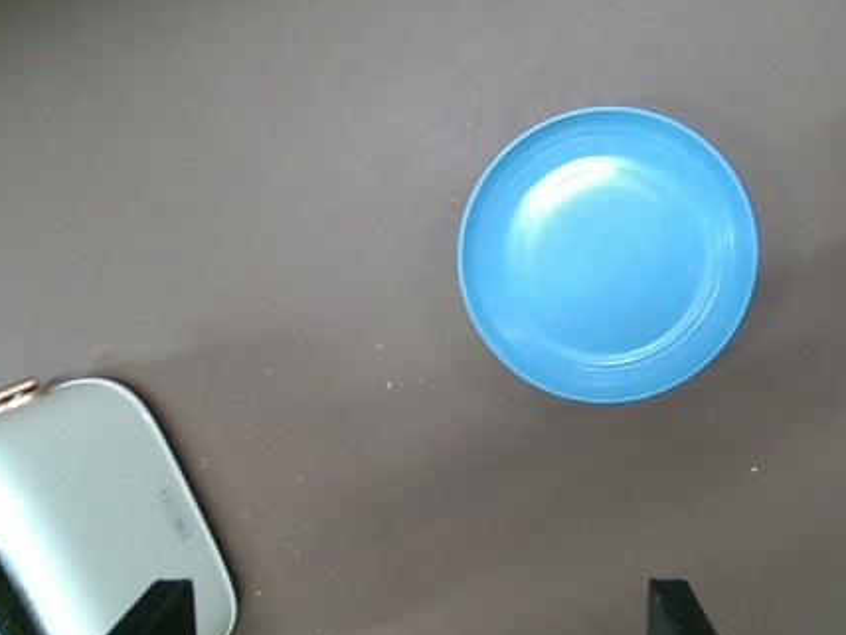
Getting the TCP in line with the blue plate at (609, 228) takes 10.4 cm to the right and 8.3 cm up.
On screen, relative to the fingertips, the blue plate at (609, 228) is higher.
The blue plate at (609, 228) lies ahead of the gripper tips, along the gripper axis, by 37.3 cm.
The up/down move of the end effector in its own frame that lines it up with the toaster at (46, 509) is 7.9 cm down.
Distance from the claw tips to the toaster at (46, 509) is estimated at 36.5 cm.
